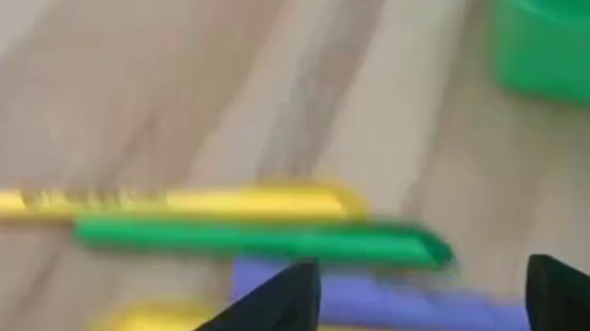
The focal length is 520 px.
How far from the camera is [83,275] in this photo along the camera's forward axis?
0.18 meters

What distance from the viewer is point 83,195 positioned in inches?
7.84

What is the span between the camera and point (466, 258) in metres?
0.20

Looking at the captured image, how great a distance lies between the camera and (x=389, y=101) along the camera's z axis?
0.763 feet

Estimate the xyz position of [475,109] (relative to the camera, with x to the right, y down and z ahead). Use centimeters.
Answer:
(8.4, -2.6, 23.4)

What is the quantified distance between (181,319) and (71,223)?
0.05m

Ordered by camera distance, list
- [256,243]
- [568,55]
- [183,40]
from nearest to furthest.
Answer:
1. [256,243]
2. [568,55]
3. [183,40]

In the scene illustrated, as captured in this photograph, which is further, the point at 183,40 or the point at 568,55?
the point at 183,40

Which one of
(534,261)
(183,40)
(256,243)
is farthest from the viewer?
(183,40)

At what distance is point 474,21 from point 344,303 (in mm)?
169

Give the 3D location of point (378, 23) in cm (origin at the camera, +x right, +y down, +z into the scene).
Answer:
(4.2, -7.0, 25.7)

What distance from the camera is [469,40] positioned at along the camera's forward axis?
0.26m

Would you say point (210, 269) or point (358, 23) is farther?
point (358, 23)

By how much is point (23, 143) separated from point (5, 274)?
0.168 ft

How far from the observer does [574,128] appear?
23.2 centimetres

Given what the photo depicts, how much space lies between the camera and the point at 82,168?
0.21 m

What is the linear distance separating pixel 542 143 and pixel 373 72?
0.278ft

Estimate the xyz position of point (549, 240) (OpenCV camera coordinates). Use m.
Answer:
(0.105, 0.031, 0.202)

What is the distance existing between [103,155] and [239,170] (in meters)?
0.05

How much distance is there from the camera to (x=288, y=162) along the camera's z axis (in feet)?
0.70

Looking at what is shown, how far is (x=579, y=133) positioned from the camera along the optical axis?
0.23m

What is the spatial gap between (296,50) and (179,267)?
4.43 inches

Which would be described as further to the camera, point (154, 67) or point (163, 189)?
point (154, 67)
